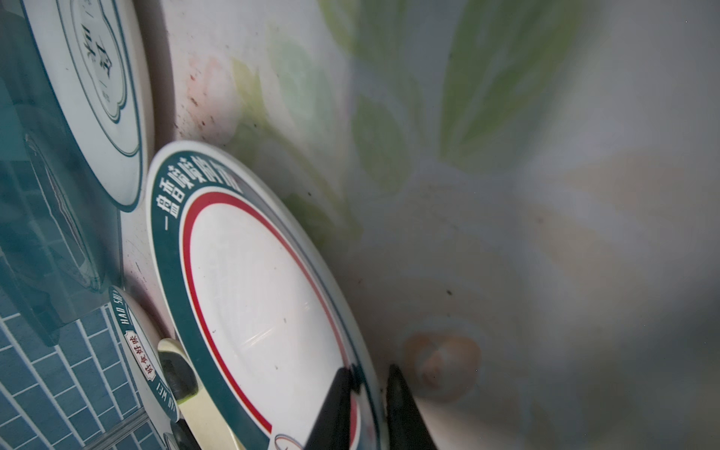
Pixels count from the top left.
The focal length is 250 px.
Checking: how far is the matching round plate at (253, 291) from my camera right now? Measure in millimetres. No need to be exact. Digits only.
127
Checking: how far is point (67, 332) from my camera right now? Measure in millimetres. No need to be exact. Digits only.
553
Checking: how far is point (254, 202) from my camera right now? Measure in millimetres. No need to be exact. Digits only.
100
